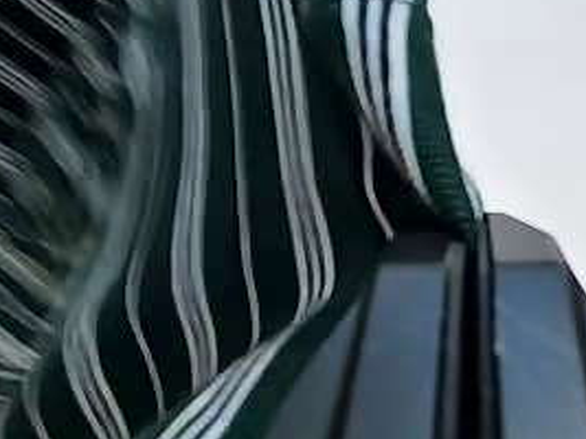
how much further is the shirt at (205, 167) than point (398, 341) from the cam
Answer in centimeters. 13.6
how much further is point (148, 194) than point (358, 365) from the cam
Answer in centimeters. 16.6
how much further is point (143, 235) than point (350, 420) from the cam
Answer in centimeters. 16.0
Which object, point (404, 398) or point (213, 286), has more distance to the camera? point (213, 286)
